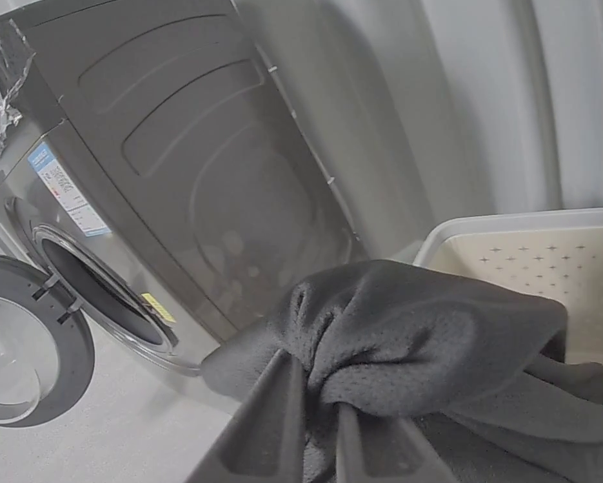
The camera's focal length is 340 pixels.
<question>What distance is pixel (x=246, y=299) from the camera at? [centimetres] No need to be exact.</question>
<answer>approximately 45 centimetres</answer>
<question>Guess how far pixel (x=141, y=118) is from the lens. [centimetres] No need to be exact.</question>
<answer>approximately 33 centimetres</answer>
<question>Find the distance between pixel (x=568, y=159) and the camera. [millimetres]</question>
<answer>approximately 586 millimetres</answer>
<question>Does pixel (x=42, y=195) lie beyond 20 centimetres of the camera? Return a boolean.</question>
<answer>true</answer>
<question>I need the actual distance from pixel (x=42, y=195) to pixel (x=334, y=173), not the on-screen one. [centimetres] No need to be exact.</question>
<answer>approximately 59 centimetres</answer>
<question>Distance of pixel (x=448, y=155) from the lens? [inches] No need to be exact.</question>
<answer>approximately 27 inches</answer>
